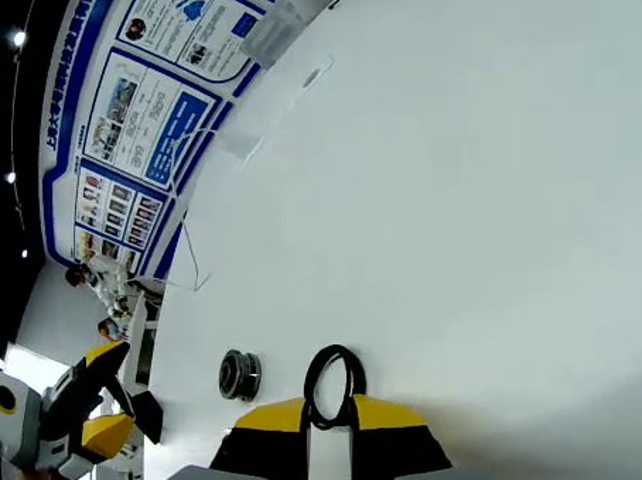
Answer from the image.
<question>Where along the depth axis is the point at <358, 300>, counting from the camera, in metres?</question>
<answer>I'd estimate 0.160 metres.</answer>
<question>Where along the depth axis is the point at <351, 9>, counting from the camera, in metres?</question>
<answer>I'd estimate 0.477 metres.</answer>
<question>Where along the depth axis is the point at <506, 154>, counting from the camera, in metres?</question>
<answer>I'd estimate 0.116 metres.</answer>
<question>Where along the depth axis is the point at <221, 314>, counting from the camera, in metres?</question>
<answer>I'd estimate 0.326 metres.</answer>
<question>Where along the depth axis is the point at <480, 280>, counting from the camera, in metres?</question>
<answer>I'd estimate 0.108 metres.</answer>
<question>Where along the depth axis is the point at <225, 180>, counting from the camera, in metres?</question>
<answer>I'd estimate 0.622 metres.</answer>
